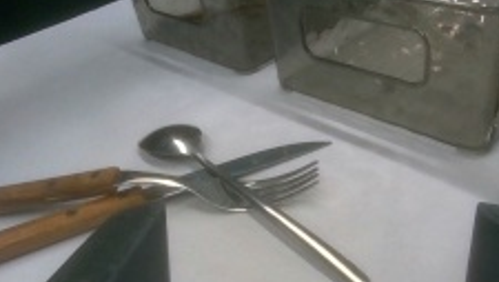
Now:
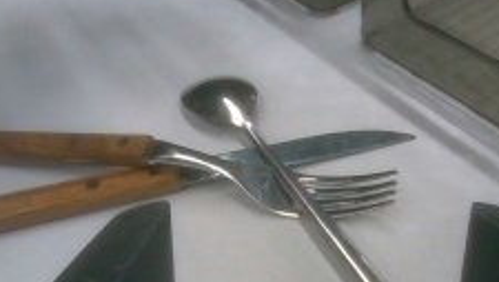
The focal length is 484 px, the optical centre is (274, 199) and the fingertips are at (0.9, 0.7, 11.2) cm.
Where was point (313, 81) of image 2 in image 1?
[245, 118]
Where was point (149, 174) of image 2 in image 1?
[119, 198]
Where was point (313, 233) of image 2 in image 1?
[260, 219]
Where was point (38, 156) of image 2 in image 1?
[21, 201]
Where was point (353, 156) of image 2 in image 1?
[285, 162]
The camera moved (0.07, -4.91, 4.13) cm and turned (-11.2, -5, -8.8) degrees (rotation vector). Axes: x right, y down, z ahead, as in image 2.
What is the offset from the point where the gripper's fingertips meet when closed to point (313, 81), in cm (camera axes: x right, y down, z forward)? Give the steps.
In image 1: (245, 118)
Lens distortion: small
With the camera's turn undone = (245, 118) rotated by (11.2, 5, 8.8) degrees = (308, 16)
Parallax in y = 16 - 81 = -65 px
Pixels from centre = 16 - 199 = -183 px
Depth = (focal length × move down - pixels from centre × move ahead) / parallax = (484 × (-4.91) - (-183) × 4.13) / (-65) = (-2376.44 - (-755.79)) / (-65) = -1620.65 / (-65) = 24.9 cm
Right of the camera = (x - centre x) × depth / focal length = (313 - 274) × 24.9 / 484 = 2.0 cm
Down from the camera = (y - centre y) × depth / focal length = (81 - 199) × 24.9 / 484 = -6.1 cm
Offset = (right, down, depth) - fingertips = (2.0, -6.1, 24.9) - (0.9, 0.7, 11.2) = (1.1, -6.8, 13.7) cm
Between the fingers? no
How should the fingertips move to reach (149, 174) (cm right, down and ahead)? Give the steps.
In image 1: (119, 198)
Lens distortion: small
With the camera's turn undone = (119, 198) rotated by (11.2, 5, 8.8) degrees = (170, 83)
Parallax in y = 83 - 174 = -91 px
Pixels from centre = 83 - 199 = -116 px
Depth = (focal length × move down - pixels from centre × move ahead) / parallax = (484 × (-4.91) - (-116) × 4.13) / (-91) = (-2376.44 - (-479.08)) / (-91) = -1897.36 / (-91) = 20.9 cm
Right of the camera = (x - centre x) × depth / focal length = (149 - 274) × 20.9 / 484 = -5.4 cm
Down from the camera = (y - centre y) × depth / focal length = (174 - 199) × 20.9 / 484 = -1.1 cm
Offset = (right, down, depth) - fingertips = (-5.4, -1.1, 20.9) - (0.9, 0.7, 11.2) = (-6.3, -1.8, 9.7) cm
Between the fingers? no
